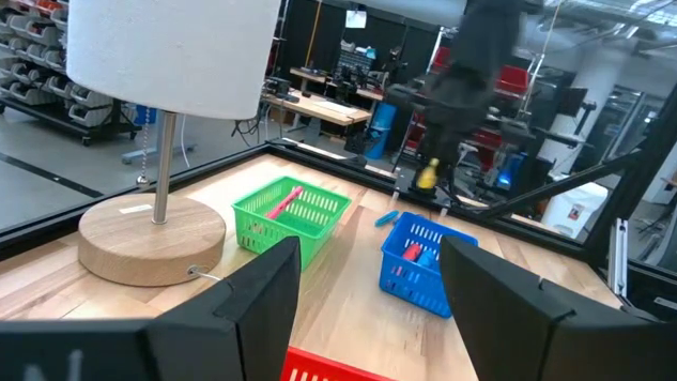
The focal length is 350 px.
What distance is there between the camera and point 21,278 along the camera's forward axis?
0.979ft

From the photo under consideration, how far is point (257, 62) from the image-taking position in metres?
0.311

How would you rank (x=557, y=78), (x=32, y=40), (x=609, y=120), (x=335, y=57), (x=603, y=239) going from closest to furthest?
(x=603, y=239), (x=32, y=40), (x=609, y=120), (x=557, y=78), (x=335, y=57)

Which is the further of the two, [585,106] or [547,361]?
[585,106]

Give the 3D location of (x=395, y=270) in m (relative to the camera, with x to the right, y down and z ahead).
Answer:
(0.066, 0.093, 0.404)

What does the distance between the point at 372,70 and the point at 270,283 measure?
17.584ft

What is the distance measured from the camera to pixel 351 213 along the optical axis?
2.036 feet

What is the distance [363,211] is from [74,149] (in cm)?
298.0

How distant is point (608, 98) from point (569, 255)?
3921mm

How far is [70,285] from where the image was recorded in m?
0.307

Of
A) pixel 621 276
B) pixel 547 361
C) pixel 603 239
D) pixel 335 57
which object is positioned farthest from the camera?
pixel 335 57

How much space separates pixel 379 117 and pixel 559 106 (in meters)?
2.076

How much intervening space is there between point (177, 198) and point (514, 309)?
435 mm

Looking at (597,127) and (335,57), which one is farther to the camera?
(335,57)

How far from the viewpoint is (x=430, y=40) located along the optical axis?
489.5 cm

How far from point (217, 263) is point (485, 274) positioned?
0.353 meters

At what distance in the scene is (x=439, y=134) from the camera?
17.92 inches

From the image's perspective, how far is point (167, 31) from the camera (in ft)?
0.846

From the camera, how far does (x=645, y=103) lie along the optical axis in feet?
11.335

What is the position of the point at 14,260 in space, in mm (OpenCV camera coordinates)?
(-296, 64, 315)

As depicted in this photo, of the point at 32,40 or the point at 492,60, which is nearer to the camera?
the point at 492,60

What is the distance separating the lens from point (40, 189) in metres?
2.072

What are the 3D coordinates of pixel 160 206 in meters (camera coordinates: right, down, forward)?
(-0.189, 0.016, 0.367)
